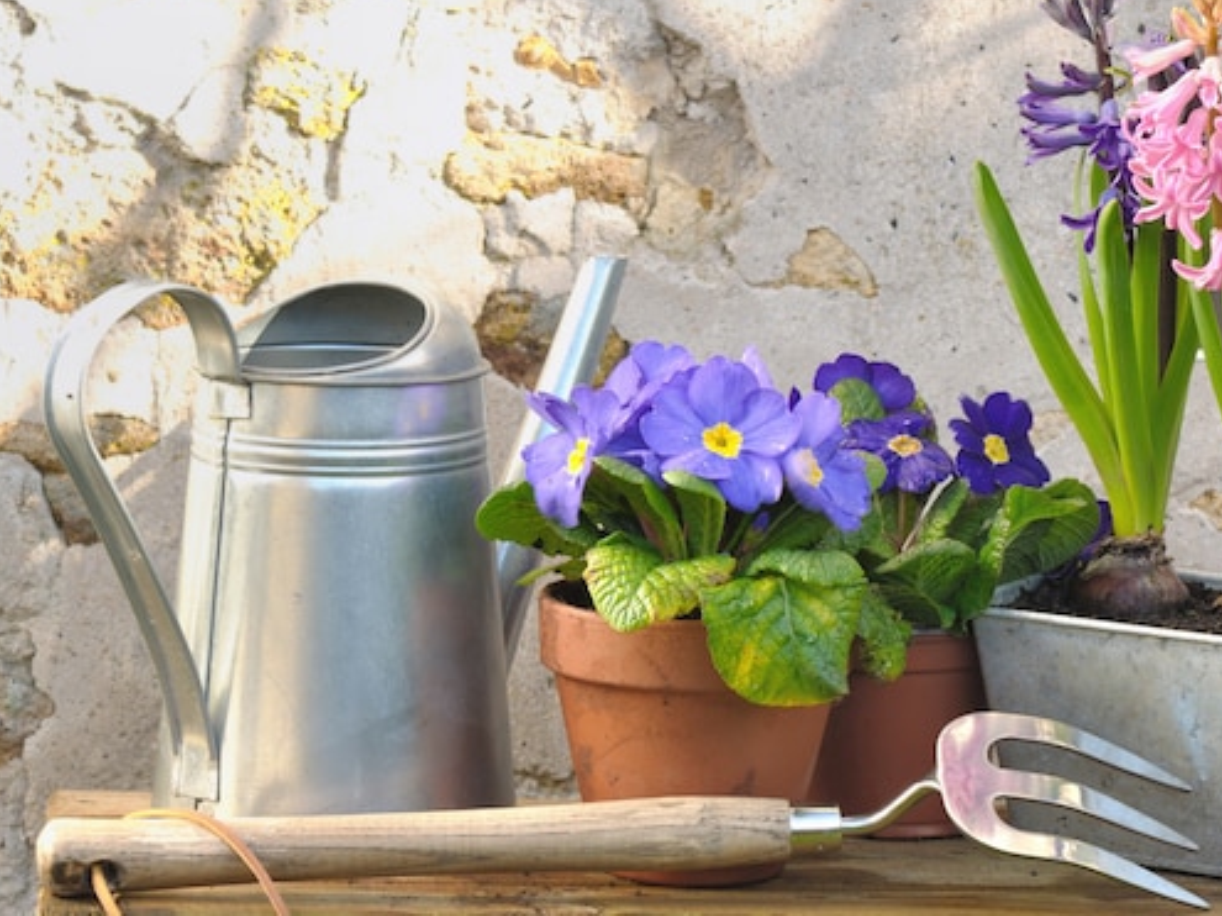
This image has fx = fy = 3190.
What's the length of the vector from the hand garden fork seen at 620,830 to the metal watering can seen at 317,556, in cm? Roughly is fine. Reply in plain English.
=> The distance is about 15 centimeters.
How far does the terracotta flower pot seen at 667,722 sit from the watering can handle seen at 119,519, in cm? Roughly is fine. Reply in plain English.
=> It comes to 19 centimeters.
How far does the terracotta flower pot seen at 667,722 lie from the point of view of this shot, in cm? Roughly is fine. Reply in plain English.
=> 103 centimeters or so.
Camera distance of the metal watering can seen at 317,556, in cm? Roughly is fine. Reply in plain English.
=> 105 centimeters from the camera.
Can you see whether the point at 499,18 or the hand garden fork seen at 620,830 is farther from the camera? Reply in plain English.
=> I think the point at 499,18.
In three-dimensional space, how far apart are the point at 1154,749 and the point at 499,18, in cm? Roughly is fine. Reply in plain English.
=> About 41 centimeters apart.
